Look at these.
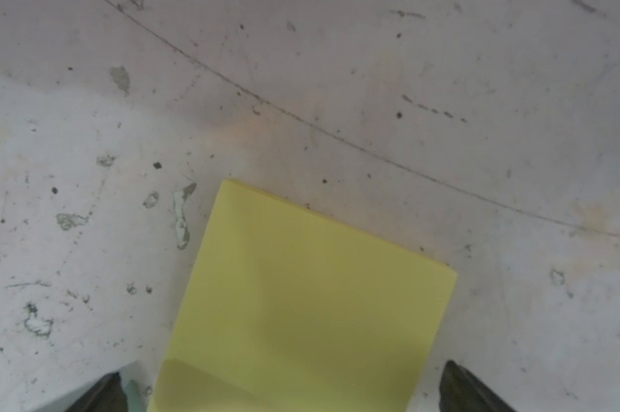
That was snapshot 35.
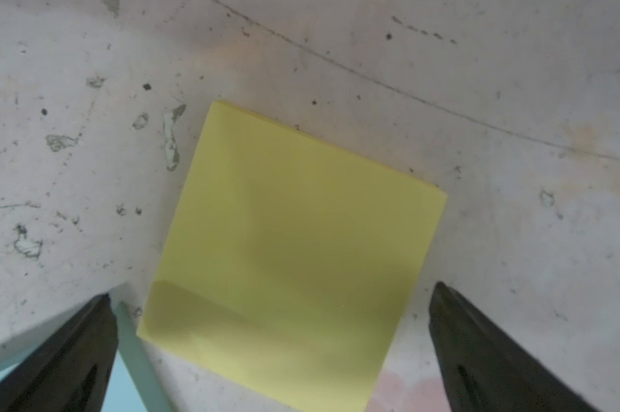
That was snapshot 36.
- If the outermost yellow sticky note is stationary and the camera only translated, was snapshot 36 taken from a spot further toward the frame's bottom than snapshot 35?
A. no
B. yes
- B.
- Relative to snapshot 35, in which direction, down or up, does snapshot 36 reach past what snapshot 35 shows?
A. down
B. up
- A.
